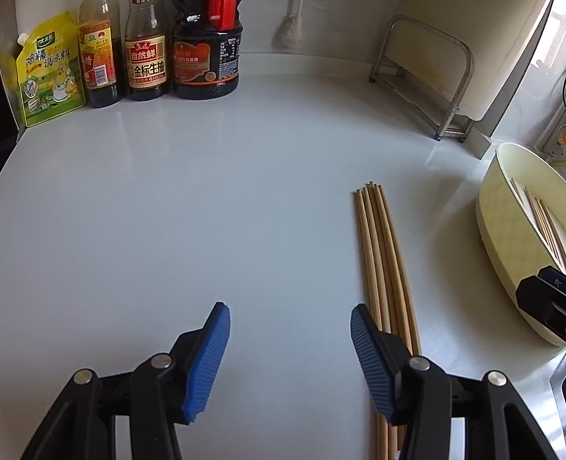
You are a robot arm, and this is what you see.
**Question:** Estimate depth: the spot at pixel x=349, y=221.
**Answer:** About 24.4 cm.

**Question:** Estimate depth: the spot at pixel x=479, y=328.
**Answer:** About 19.0 cm.

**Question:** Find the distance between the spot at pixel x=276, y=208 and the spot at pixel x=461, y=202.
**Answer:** About 23.4 cm.

